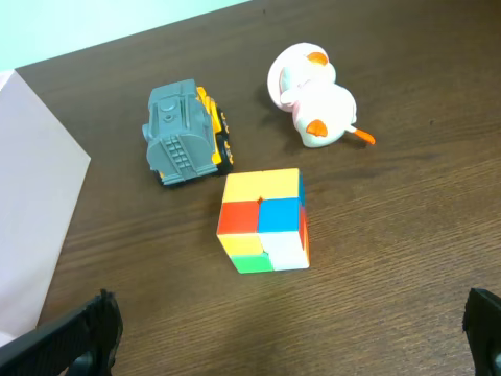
- If a laser pointer held at the truck @ (185, 131) put its dot on the cube @ (261, 230), in which direction across the image was it shining, left or right?
A. right B. left
- A. right
- If I want to set a napkin beside the truck @ (185, 131) on the side facing the cube @ (261, 230), which side of the truck @ (185, 131) is that in the image, left or right?
A. right B. left
- A. right
